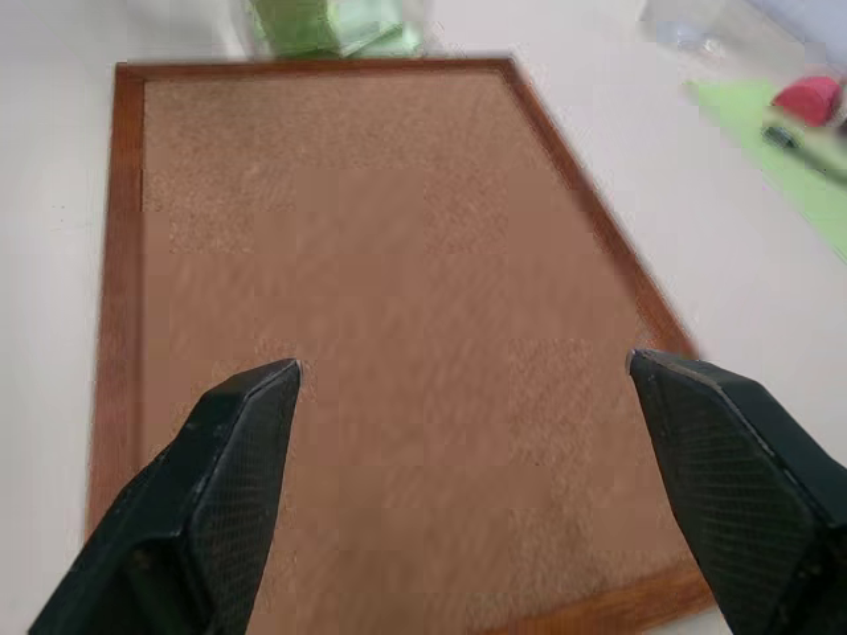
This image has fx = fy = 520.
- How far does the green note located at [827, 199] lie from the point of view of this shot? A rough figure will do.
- 15 in
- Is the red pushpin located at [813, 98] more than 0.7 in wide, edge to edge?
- yes
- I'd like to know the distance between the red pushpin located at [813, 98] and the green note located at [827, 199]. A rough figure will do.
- 4 in
